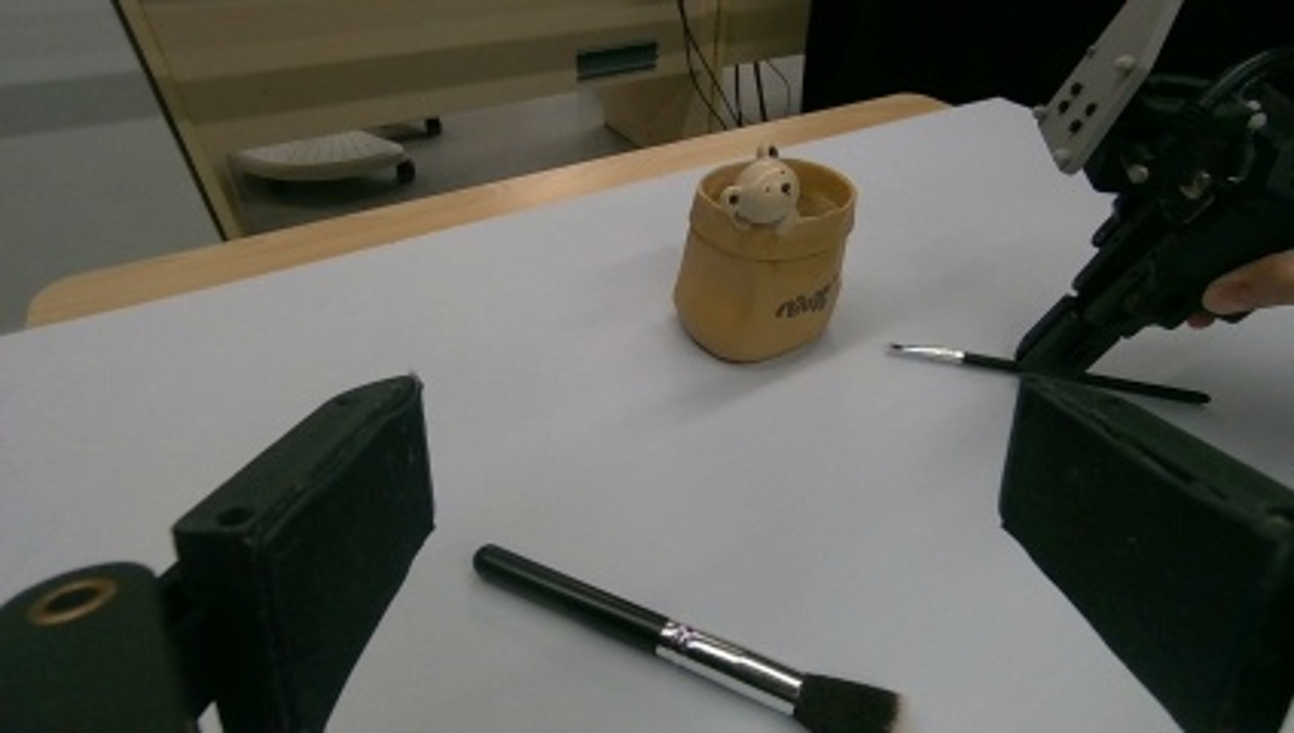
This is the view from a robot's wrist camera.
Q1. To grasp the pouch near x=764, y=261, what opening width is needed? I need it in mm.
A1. around 75 mm

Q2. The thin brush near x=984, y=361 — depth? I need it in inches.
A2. around 13.1 in

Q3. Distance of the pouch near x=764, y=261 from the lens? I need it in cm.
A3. around 29.6 cm

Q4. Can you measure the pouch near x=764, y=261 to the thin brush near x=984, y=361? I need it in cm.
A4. around 13.0 cm

